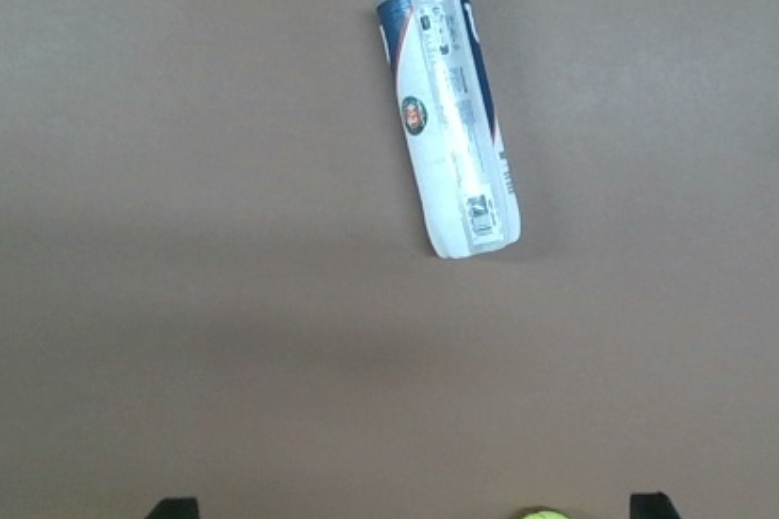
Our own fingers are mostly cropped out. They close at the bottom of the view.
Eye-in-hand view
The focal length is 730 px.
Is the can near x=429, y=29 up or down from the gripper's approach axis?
up
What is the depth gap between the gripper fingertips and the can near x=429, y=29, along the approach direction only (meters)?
0.398
